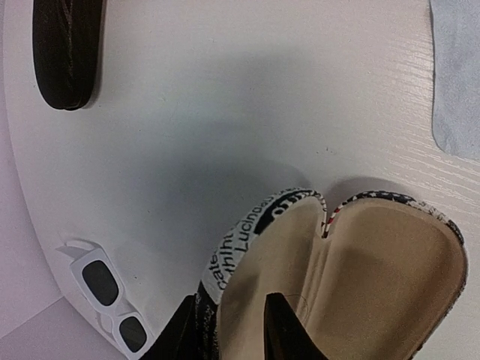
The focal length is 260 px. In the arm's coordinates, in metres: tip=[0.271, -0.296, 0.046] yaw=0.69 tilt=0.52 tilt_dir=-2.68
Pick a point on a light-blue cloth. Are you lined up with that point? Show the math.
Light-blue cloth: pixel (447, 108)
Going straight down, the gripper lands at: (273, 252)
Gap right in the picture ≈ 0.068 m
Gap up in the picture ≈ 0.081 m
Picture right, in the arm's axes = (cos(yaw), sin(yaw)) = (cos(0.69), sin(0.69)) = (0.771, 0.637)
Picture up, in the arm's axes = (-sin(yaw), cos(yaw)) = (-0.637, 0.771)
Move = gap right × picture right + gap up × picture up = 0.068 × (0.771, 0.637) + 0.081 × (-0.637, 0.771) = (0.001, 0.106) m
Target = tip + move = (0.271, -0.296) + (0.001, 0.106) = (0.272, -0.190) m
Distance to move = √(0.001² + 0.106²) = 0.106 m
Lined up (within 0.02 m)? 0.106 ≥ 0.02, so no
